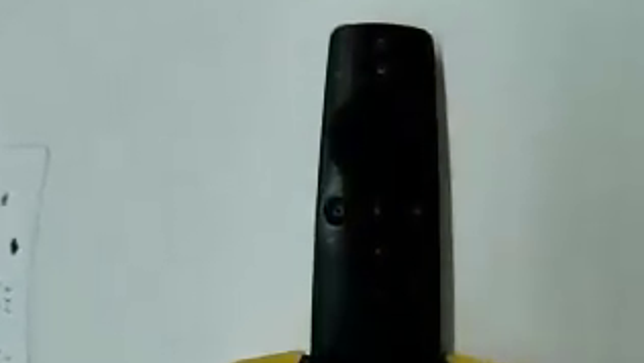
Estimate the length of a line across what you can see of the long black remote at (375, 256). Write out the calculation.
Actual size ≈ 3.6 cm
Edge pixels: (314, 256), (439, 256)
Apparent size = 439 - 314 = 125 px
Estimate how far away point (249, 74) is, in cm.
17.7
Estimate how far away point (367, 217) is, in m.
0.123
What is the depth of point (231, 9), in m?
0.192
